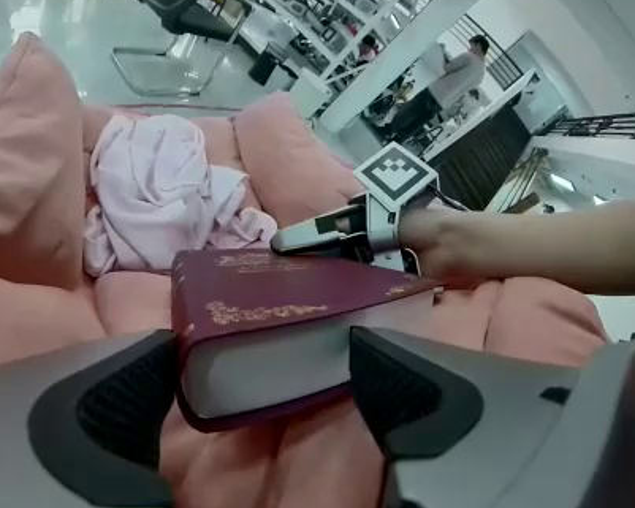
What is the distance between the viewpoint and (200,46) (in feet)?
4.809

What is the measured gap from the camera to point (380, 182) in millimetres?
251

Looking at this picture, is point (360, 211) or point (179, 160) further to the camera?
point (179, 160)

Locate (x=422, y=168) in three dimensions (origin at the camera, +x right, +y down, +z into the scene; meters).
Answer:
(0.115, -0.088, 0.247)

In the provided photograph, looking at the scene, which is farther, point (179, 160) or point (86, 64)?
point (86, 64)

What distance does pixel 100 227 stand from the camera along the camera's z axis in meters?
0.251

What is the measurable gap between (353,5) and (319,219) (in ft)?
7.865

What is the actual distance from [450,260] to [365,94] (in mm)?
2647

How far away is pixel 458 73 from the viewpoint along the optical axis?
1986 millimetres

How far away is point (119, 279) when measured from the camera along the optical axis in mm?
245

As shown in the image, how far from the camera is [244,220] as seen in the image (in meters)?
0.444

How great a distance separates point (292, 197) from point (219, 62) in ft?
4.286

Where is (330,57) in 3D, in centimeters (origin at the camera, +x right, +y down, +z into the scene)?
(19.8, -172.2, 174.0)

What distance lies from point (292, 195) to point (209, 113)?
1.265m

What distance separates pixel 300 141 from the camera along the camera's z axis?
0.491m

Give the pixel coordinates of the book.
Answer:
(281, 328)

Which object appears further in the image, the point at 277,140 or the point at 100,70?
the point at 100,70

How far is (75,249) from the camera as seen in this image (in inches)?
7.01
